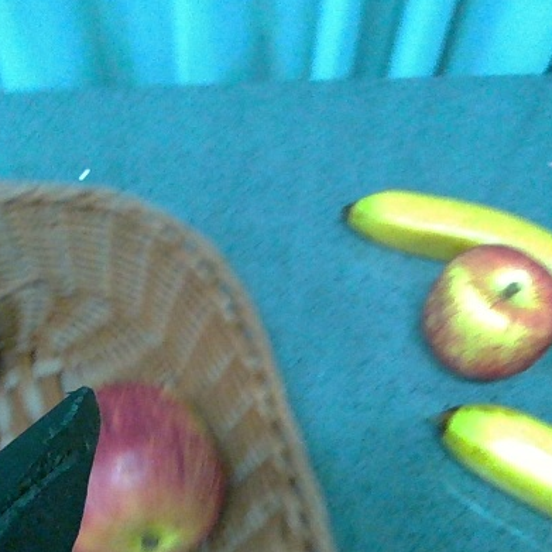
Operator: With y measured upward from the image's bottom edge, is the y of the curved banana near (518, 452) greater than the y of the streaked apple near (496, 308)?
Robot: no
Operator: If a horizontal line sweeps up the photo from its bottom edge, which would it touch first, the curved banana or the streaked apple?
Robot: the curved banana
